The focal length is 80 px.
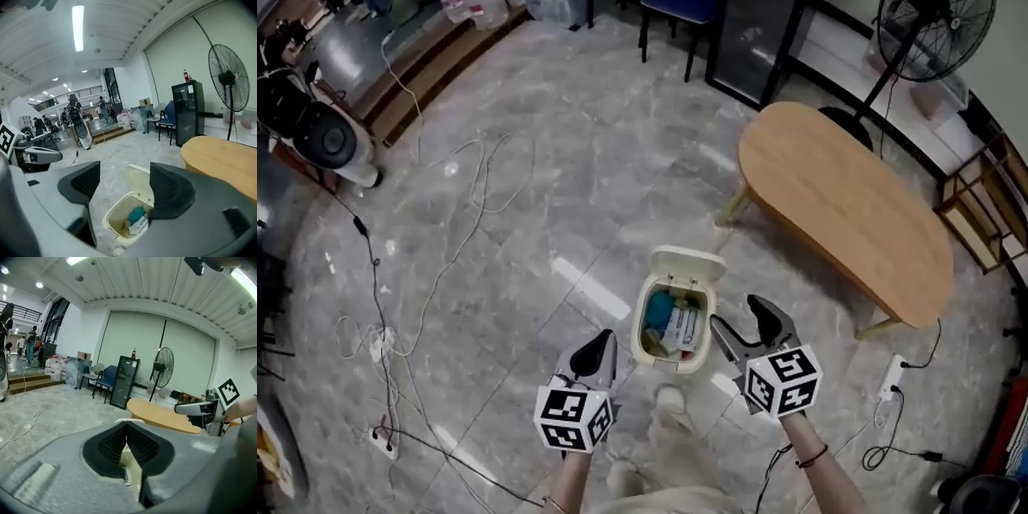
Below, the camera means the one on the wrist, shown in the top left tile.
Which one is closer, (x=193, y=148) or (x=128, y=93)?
(x=193, y=148)

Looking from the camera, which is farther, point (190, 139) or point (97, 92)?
point (97, 92)

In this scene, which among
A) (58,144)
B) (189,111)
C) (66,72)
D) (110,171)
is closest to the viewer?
(189,111)

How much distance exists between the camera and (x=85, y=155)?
162.4 centimetres

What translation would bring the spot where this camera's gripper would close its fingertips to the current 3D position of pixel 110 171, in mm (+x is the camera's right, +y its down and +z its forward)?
(-265, 619, 959)

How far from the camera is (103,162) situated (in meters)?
1.293

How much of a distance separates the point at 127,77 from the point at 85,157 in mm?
3276

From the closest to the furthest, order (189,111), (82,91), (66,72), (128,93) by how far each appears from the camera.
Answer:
(189,111) → (66,72) → (128,93) → (82,91)

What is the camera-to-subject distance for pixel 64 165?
1.314 metres

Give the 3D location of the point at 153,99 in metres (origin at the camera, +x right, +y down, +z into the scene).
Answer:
(0.777, -0.888, 2.158)

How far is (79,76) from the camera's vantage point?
351.8 centimetres

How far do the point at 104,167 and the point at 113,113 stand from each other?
2.549m

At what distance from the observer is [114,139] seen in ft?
7.335

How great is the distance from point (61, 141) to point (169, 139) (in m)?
3.483

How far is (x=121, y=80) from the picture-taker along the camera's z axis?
3.381 metres

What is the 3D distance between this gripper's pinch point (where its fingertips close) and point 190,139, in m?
0.817

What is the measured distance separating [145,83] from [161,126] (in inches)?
55.60

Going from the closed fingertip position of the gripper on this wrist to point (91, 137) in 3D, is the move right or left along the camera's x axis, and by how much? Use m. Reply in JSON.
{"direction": "left", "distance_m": 1.153}

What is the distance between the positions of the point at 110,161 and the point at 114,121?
2.346 metres

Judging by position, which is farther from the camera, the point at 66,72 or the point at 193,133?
the point at 66,72

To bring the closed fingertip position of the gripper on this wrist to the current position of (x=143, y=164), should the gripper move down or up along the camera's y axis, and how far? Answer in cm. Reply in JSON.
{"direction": "down", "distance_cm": 49.8}

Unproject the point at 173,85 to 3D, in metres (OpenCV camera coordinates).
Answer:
(1.125, -1.064, 1.598)

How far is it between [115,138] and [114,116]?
1.314m

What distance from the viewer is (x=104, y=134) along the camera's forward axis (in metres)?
2.519

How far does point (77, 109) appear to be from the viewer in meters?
1.545

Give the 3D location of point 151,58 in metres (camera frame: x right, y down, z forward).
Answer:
(0.726, -2.083, 1.720)

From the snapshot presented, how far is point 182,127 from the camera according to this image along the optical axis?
1.091 metres
